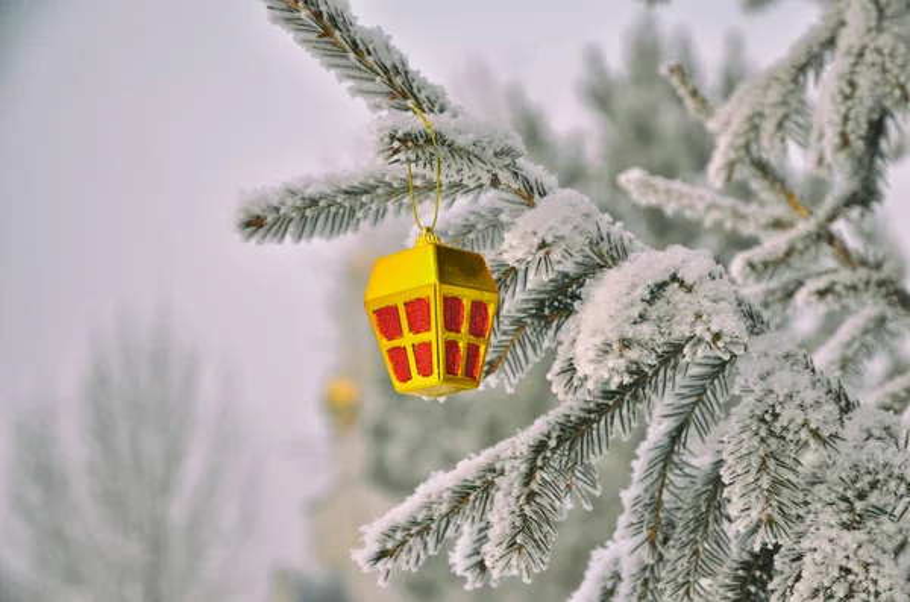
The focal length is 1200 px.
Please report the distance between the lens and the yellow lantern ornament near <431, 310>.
~44.5 cm
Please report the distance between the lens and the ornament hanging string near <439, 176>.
~43.2 cm
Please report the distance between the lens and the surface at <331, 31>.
~41.3 cm
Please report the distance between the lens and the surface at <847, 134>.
~58.7 cm
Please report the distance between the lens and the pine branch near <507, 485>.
~44.4 cm
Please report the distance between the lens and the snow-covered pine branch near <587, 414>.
~46.1 cm
